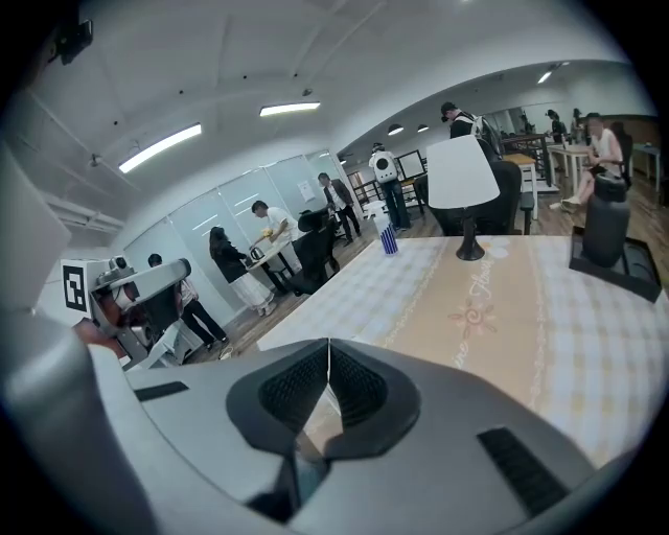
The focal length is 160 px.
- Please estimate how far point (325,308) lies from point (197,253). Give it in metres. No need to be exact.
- My estimate is 3.2 meters.
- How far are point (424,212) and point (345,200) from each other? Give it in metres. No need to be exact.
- roughly 1.7 meters
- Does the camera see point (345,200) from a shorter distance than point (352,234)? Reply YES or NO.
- YES
